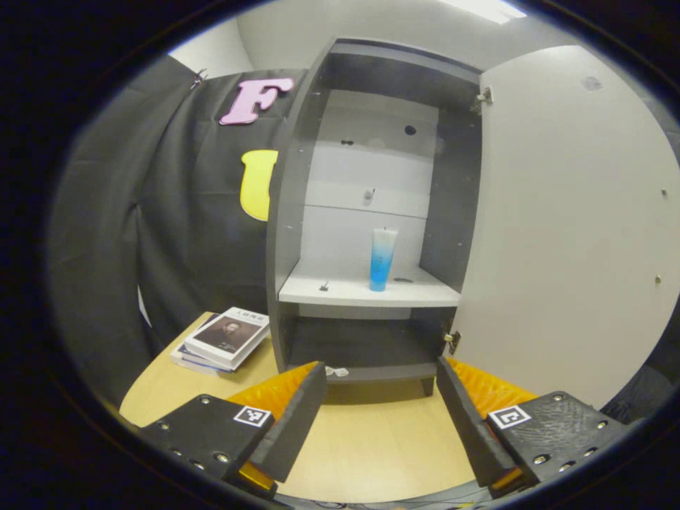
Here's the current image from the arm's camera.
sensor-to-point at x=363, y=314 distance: 0.704 m.
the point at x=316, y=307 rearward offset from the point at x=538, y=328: 0.487 m.
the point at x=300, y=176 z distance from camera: 0.501 m.
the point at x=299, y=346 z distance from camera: 0.541 m.
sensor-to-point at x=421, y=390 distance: 0.518 m.
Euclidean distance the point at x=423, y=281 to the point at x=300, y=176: 0.423 m.
